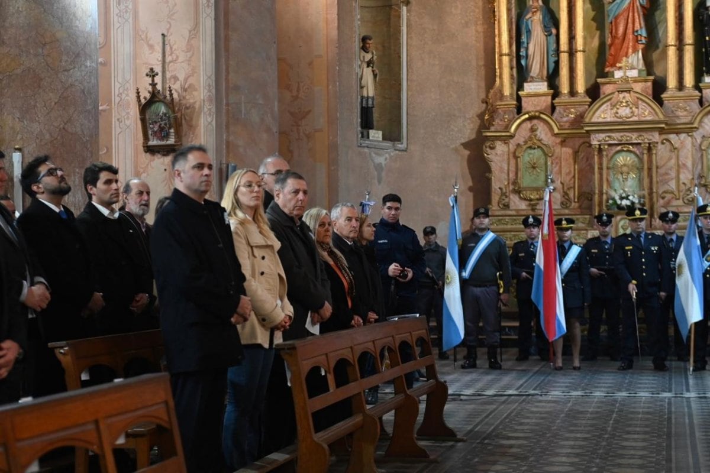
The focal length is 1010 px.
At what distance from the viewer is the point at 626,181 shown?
1566 cm

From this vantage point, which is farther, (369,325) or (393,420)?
(393,420)

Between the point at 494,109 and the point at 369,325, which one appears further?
the point at 494,109

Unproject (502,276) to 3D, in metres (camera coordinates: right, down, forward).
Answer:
(1.71, 0.46, 11.62)

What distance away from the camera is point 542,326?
38.2ft

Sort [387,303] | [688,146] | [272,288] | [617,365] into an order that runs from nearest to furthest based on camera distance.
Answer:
[272,288]
[387,303]
[617,365]
[688,146]

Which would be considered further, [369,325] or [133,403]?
[369,325]

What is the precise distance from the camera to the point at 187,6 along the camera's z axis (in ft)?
32.4

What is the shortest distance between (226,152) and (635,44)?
8646 mm

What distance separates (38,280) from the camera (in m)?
4.87

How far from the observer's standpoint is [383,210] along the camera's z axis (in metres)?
10.1

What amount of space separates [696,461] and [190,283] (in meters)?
3.37

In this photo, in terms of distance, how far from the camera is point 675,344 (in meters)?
12.0

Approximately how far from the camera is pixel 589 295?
11.7 meters

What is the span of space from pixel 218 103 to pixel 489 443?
15.1ft

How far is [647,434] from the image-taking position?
7.04m

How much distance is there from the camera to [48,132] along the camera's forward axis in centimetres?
596

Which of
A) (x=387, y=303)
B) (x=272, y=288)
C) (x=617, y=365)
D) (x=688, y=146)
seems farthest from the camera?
(x=688, y=146)

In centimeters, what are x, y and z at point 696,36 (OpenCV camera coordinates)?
(545, -319, 1605)

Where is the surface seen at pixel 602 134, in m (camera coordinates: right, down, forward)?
(3.85, -1.59, 15.66)

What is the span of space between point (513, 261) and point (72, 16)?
25.4 feet

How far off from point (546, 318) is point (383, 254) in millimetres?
2382

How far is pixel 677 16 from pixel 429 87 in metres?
4.20
